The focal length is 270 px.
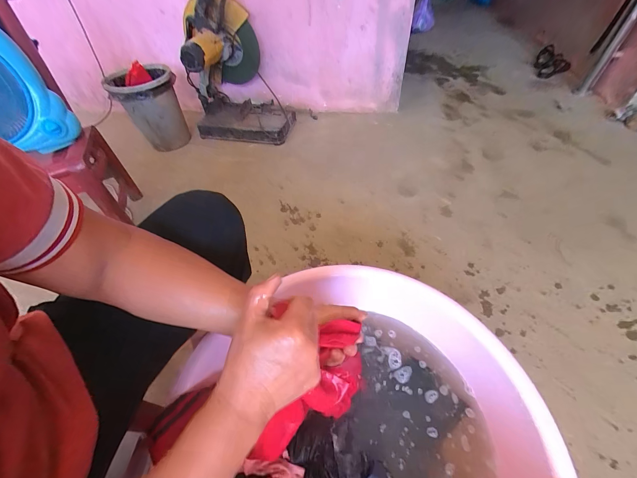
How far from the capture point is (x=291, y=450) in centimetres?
45.1

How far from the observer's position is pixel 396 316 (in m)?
0.59

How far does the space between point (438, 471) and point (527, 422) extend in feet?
0.53

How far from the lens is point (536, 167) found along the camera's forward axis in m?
1.10

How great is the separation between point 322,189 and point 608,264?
925mm

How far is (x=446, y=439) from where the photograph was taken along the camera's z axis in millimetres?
467

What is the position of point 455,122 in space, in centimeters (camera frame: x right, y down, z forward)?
(66.8, -56.7, 131.5)

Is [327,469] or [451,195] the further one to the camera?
[451,195]

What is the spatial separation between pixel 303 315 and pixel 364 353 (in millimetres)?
362

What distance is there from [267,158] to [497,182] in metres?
0.96

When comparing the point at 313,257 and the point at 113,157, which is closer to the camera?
the point at 313,257

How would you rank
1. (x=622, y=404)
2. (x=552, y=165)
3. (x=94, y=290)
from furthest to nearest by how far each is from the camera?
(x=552, y=165) → (x=622, y=404) → (x=94, y=290)

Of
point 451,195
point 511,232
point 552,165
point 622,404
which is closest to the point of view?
point 622,404

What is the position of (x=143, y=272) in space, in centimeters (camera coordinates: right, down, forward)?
(-19.1, 3.6, 29.4)

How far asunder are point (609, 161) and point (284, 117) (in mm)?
1359

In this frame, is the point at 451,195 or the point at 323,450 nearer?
the point at 323,450

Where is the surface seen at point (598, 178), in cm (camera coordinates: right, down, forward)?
(108.2, -23.4, 104.3)

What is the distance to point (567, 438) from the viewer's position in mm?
529

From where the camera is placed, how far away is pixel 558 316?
2.240 feet

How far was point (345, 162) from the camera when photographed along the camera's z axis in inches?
45.37

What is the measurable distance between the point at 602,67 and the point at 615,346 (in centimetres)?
154.4

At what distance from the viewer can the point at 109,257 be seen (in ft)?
0.91

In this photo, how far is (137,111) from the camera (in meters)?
1.07
